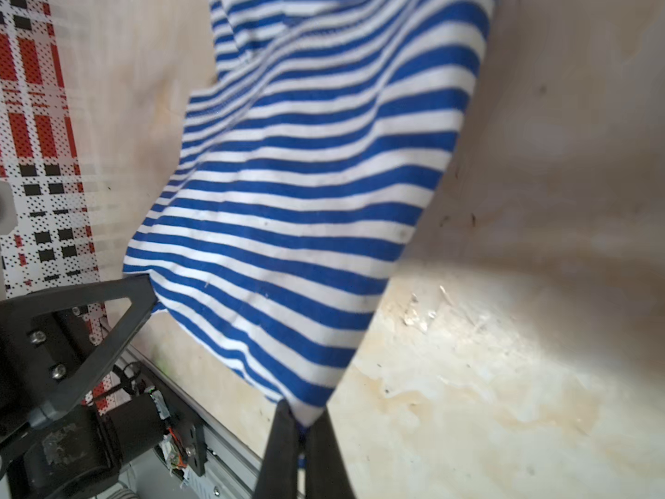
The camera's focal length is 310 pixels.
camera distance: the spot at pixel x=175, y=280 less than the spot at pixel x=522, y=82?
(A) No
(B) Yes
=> A
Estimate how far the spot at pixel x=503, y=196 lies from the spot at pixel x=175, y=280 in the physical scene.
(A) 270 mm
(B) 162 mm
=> B
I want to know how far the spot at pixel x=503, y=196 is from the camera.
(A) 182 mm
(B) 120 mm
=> B
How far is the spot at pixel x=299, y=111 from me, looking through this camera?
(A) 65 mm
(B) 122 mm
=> B
